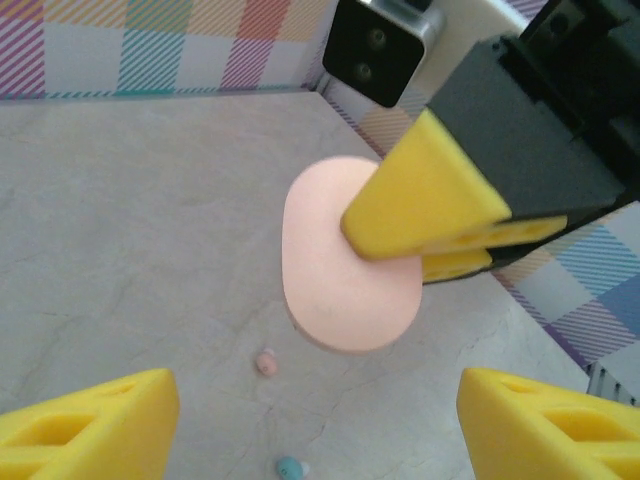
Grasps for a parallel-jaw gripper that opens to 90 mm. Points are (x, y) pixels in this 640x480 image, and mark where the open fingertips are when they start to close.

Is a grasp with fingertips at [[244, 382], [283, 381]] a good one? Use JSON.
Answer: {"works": false, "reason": "slips"}

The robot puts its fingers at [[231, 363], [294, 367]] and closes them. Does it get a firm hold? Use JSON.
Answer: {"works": true}

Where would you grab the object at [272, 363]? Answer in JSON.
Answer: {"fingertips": [[244, 361], [282, 363]]}

